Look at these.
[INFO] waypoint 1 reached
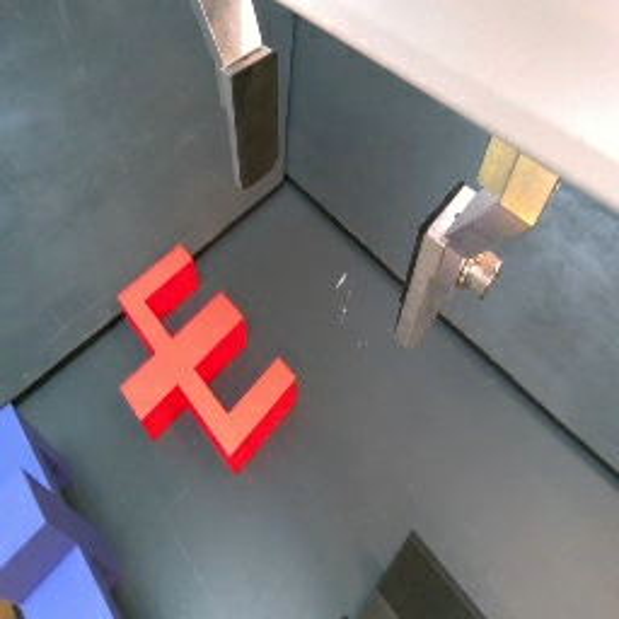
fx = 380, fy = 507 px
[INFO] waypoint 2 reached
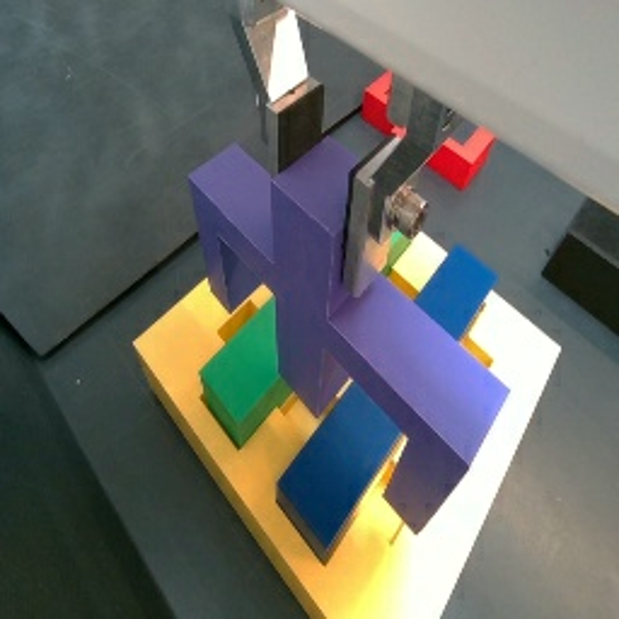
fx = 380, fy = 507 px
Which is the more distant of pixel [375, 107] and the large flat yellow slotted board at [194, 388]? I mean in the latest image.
pixel [375, 107]
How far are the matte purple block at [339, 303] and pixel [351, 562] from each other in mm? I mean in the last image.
128 mm
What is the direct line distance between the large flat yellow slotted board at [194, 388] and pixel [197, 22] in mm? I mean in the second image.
281 mm
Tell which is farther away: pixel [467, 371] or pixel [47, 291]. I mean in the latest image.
pixel [47, 291]
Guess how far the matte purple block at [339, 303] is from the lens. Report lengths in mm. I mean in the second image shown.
150 mm
